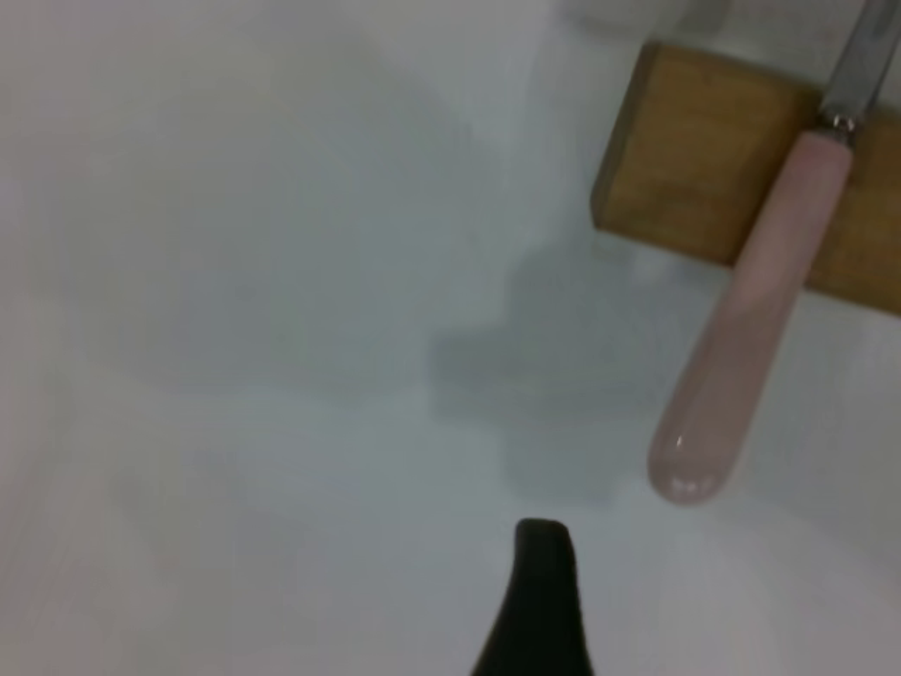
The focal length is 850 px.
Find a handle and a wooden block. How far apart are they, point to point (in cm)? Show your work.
Handle: at (706, 423), depth ≈ 13.9 cm
Wooden block: at (708, 126), depth ≈ 14.5 cm
Difference across the image ≈ 5.0 cm
Depth difference = 14.5 − 13.9 = 0.6 cm
Distance = √(difference across the image² + depth difference²) = √(5.0² + 0.6²) = 5.0 cm
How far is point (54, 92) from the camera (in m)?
0.19
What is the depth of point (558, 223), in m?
0.18
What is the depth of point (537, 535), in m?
0.12
